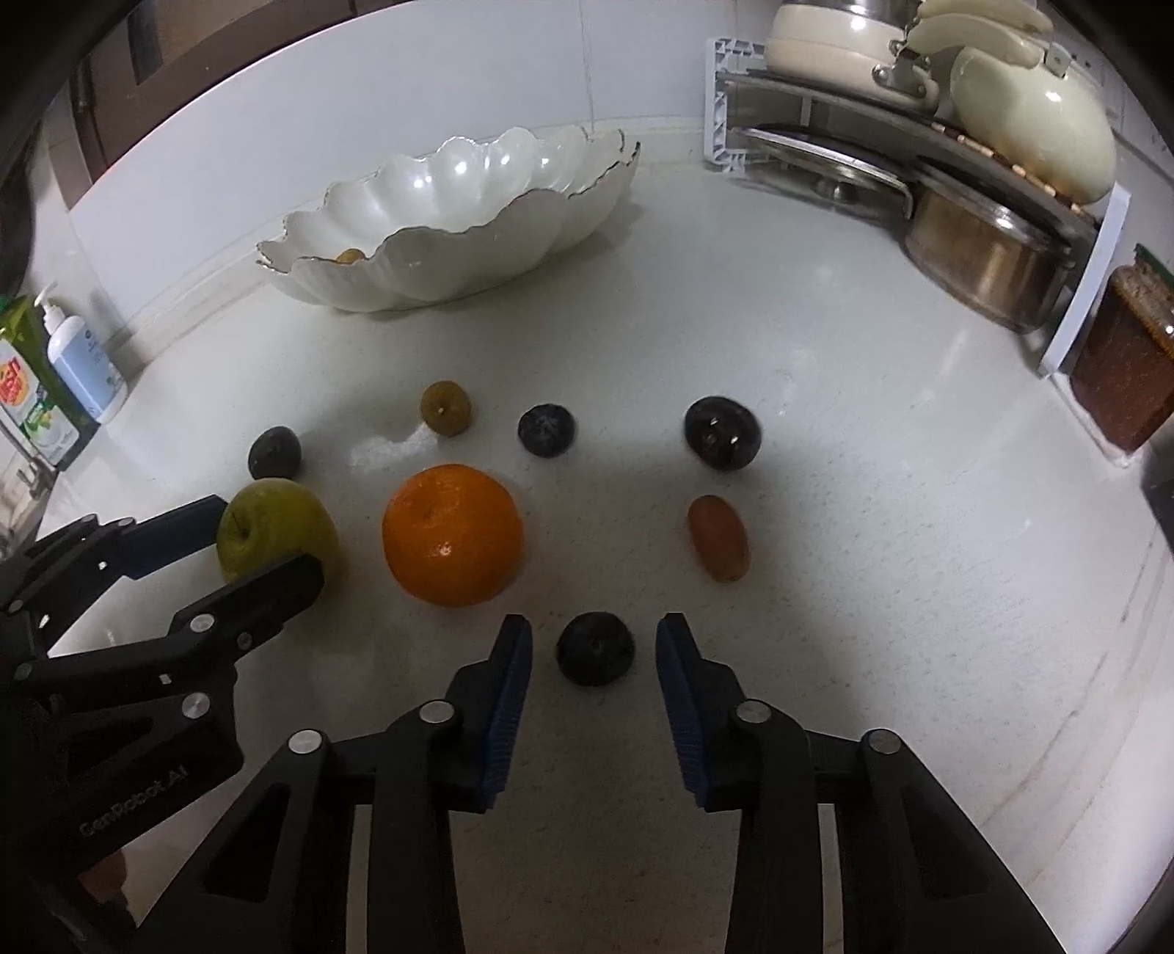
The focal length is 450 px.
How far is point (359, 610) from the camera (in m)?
0.146
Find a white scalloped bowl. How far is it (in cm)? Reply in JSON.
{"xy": [483, 187], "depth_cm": 33.9}
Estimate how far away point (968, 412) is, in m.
0.181
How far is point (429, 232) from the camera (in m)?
0.171
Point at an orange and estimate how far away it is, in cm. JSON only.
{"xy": [450, 525], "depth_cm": 12.4}
